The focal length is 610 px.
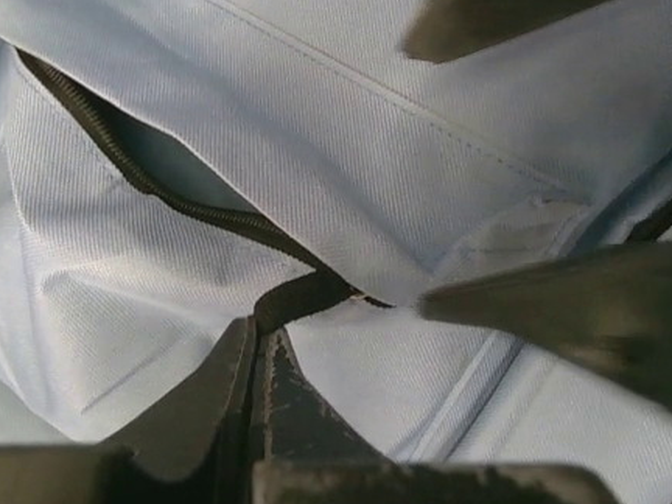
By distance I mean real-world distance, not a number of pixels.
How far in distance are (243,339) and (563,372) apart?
0.399 ft

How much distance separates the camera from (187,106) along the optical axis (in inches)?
7.01

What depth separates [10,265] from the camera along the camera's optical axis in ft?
0.668

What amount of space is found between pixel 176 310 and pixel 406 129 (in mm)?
92

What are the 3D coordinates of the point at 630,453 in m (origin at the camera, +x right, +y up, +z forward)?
(0.095, -0.065, 0.202)

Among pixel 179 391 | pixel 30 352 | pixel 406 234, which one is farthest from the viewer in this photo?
pixel 30 352

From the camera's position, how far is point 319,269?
6.77 inches

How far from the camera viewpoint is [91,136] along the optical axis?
0.185 metres

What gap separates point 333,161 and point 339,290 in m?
0.040

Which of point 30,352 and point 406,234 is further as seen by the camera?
point 30,352

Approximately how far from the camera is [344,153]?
0.185m

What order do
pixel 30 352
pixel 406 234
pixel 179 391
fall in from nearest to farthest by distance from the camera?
pixel 179 391 → pixel 406 234 → pixel 30 352

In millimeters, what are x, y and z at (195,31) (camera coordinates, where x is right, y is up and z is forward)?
(-47, 74, 199)

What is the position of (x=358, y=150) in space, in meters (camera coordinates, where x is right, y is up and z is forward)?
(0.007, 0.031, 0.185)

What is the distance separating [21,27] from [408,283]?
150 mm

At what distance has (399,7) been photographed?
0.189 meters

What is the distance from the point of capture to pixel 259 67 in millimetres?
194

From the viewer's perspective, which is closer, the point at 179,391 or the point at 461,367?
the point at 179,391

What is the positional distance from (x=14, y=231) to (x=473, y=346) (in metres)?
0.158

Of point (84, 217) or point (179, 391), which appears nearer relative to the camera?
point (179, 391)

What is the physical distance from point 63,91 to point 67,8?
37 mm

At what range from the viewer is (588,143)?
0.590ft

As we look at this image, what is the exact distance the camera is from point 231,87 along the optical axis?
0.191 m
